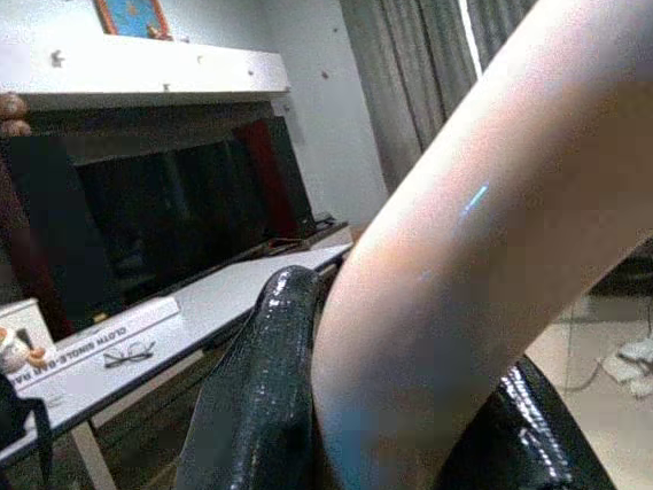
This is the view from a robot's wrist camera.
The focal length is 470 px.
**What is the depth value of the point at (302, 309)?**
about 75 millimeters

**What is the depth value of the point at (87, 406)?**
about 936 millimeters

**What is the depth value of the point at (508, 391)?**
about 62 millimeters

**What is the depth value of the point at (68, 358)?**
about 1149 millimeters

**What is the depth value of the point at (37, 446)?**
about 817 millimeters

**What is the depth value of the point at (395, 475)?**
about 60 millimeters

